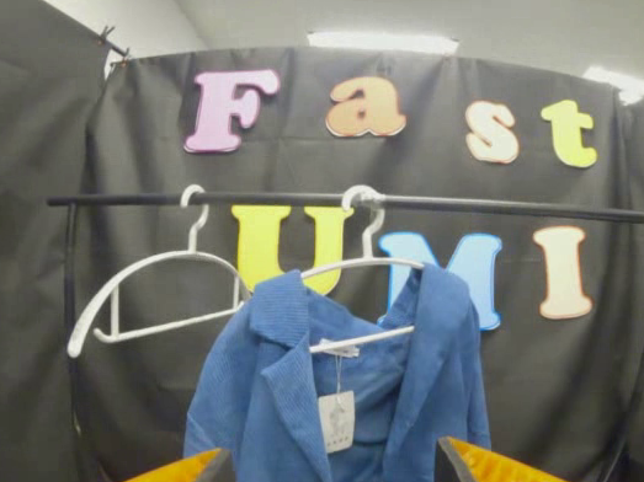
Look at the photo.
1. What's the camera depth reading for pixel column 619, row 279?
84.2 cm.
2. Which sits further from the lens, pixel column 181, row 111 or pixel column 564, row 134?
Pixel column 181, row 111.
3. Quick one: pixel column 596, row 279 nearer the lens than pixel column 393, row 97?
Yep.
